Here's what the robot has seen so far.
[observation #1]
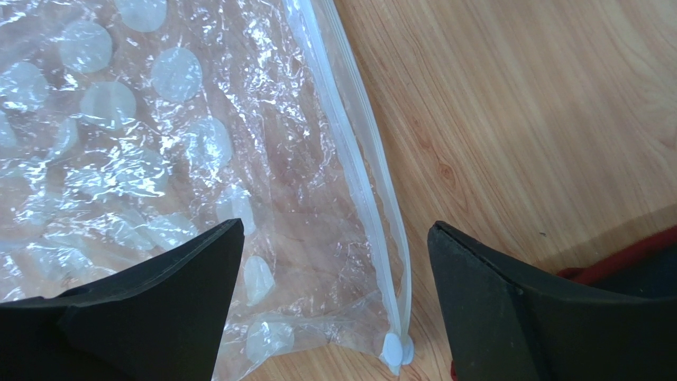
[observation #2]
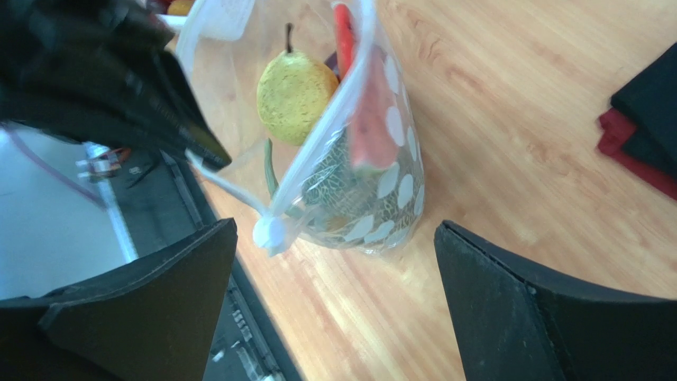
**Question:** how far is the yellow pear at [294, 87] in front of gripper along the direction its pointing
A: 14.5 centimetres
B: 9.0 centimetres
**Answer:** A: 14.5 centimetres

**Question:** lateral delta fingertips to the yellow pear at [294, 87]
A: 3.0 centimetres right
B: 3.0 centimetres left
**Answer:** B: 3.0 centimetres left

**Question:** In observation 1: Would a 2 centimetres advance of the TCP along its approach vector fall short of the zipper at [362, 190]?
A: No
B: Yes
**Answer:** B: Yes

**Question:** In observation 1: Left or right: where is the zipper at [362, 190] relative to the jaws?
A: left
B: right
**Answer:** B: right

